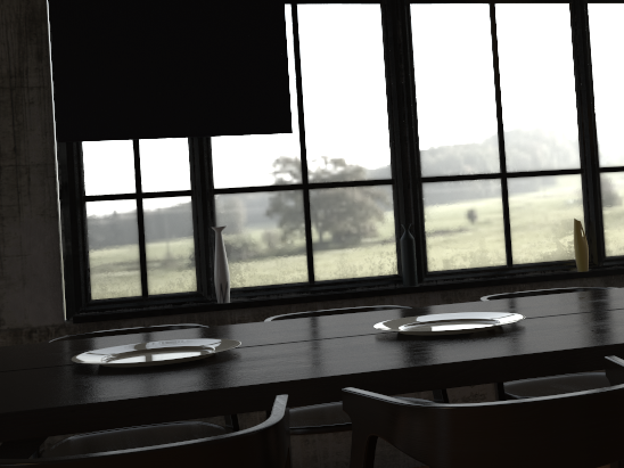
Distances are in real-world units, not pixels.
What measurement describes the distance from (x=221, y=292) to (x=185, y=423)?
42.5 inches

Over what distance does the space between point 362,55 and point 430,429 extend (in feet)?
12.4

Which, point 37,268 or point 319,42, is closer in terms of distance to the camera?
point 37,268

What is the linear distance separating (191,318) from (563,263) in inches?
86.7

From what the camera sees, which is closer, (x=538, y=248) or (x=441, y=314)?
(x=441, y=314)

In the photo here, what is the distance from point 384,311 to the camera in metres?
4.30

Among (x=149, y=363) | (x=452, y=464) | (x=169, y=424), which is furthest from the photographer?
(x=169, y=424)

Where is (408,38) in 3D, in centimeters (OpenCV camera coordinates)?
(55, -112, 572)

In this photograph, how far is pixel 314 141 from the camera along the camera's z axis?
18.5ft

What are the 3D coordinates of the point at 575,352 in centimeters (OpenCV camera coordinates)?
(74, 33, 279)

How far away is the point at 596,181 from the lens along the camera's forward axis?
5.95 m

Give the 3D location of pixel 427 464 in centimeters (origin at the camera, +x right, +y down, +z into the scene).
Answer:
(25, 50, 223)

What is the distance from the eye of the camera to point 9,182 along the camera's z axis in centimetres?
521

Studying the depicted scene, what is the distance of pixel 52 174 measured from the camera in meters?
5.25

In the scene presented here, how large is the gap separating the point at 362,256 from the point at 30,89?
6.45ft

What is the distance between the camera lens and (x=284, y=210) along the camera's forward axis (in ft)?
18.4

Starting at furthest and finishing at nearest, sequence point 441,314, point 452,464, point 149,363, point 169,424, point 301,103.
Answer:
point 301,103
point 169,424
point 441,314
point 149,363
point 452,464

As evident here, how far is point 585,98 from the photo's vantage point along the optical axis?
5.94m

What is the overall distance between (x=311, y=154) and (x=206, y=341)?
2.31 meters

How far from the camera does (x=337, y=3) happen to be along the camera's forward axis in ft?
18.6

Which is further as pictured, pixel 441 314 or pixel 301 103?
pixel 301 103

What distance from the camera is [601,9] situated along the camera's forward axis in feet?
19.7

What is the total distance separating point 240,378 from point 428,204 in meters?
3.21
